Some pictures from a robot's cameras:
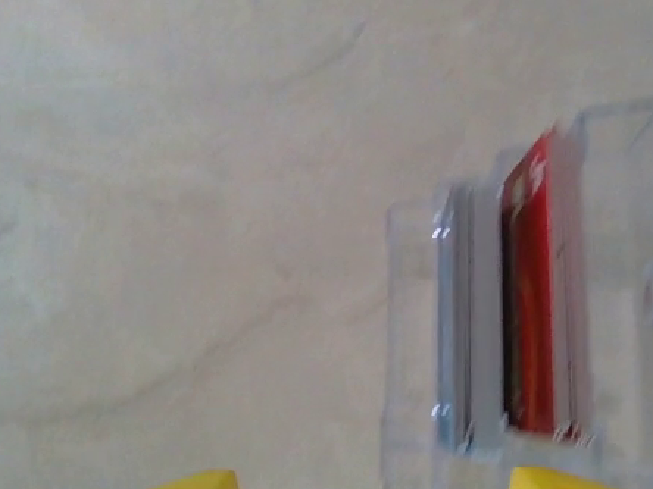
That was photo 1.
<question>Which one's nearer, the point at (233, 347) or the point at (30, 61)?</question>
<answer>the point at (233, 347)</answer>
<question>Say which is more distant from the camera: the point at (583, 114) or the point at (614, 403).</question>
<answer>the point at (583, 114)</answer>
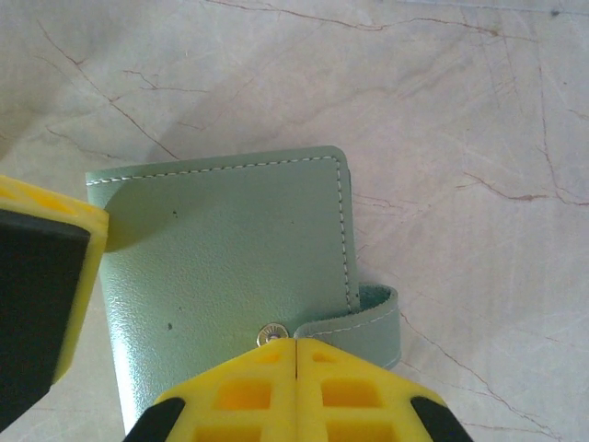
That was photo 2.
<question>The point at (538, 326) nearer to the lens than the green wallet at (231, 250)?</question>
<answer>no</answer>
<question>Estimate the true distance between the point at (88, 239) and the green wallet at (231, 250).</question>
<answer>around 4 centimeters</answer>
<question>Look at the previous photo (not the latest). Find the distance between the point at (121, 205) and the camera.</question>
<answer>around 34 centimeters</answer>
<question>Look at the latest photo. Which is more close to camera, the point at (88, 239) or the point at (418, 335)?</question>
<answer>the point at (88, 239)</answer>
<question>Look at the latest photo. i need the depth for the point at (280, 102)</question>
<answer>around 11 centimeters</answer>
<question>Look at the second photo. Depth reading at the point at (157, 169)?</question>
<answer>around 10 centimeters</answer>
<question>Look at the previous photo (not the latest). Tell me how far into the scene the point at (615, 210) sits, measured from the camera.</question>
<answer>around 24 centimeters</answer>
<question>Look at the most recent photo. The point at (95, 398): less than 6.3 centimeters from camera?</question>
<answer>no</answer>
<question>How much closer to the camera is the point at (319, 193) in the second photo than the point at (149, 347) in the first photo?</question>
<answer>21 centimeters</answer>
